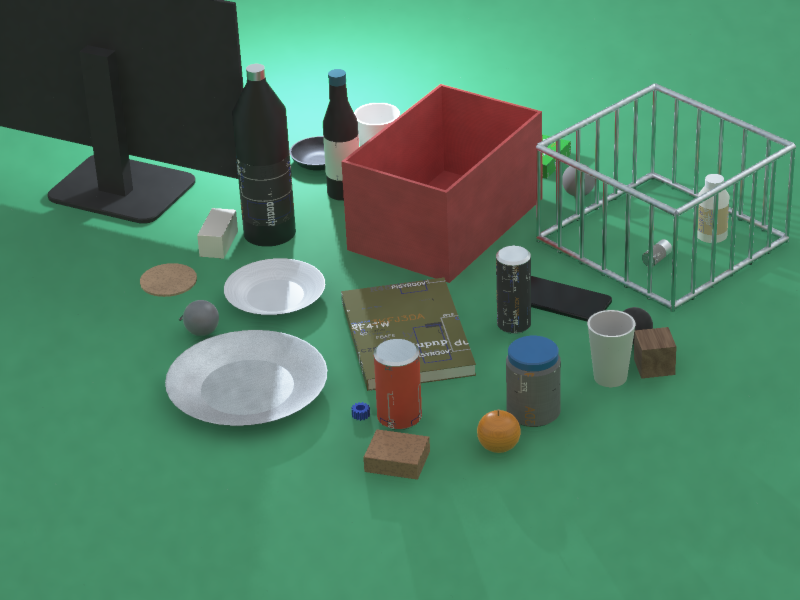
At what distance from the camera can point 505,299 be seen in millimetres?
3270

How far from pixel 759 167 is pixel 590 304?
0.34 m

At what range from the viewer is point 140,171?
3.75 meters

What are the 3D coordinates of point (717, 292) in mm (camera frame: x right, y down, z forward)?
(504, -12, 3379)

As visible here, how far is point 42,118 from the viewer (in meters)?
3.71

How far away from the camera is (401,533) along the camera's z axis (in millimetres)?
2921

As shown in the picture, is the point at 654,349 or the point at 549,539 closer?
the point at 549,539

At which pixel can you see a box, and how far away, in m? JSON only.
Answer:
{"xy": [217, 233], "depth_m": 3.504}

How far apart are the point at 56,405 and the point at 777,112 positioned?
145.4 centimetres

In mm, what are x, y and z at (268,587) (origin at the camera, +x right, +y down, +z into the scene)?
(-175, 384, 2840)

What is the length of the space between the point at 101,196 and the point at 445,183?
1.954 ft

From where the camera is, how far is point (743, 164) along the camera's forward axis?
3.49 m

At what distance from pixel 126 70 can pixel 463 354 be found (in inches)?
31.35

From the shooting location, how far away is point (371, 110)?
3739mm

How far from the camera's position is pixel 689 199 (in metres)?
3.62

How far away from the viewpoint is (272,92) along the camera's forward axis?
3.43 metres

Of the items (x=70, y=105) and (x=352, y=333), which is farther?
(x=70, y=105)

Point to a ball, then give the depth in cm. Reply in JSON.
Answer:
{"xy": [200, 318], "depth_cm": 329.8}

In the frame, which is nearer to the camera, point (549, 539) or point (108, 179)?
point (549, 539)
